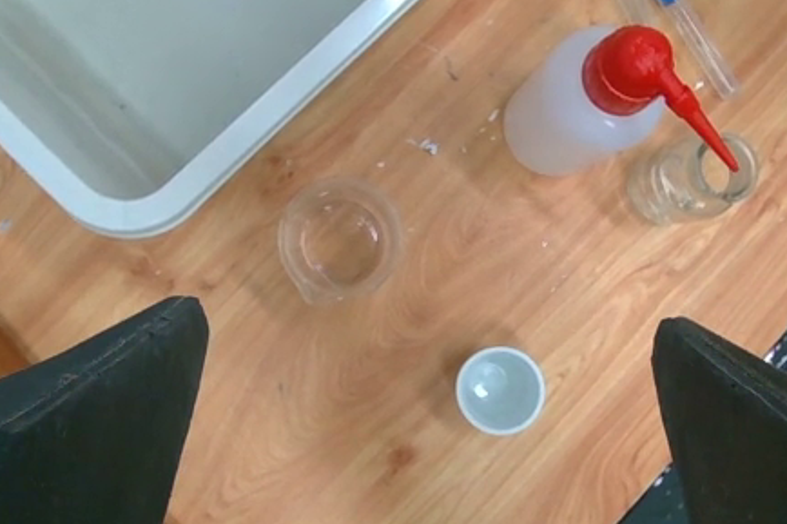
Imagine showing someone this image flipped left-to-right; which object would they see farther left, the tiny white cup near x=503, y=388 or the small flask near x=684, y=187?
the small flask

To line the tiny white cup near x=503, y=388 up vertically with the small flask near x=684, y=187 in the picture, must the tiny white cup near x=503, y=388 slide to the left?
no

